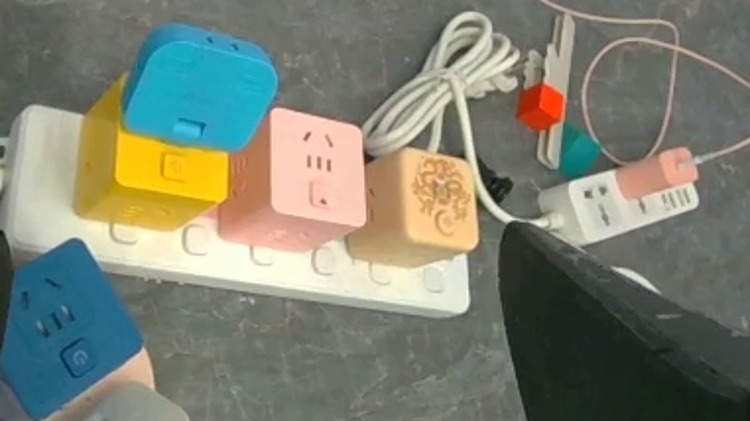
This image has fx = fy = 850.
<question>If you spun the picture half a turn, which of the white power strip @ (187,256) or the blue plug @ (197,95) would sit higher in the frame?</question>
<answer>The white power strip</answer>
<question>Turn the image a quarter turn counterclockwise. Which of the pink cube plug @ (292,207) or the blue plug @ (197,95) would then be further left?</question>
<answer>The blue plug</answer>
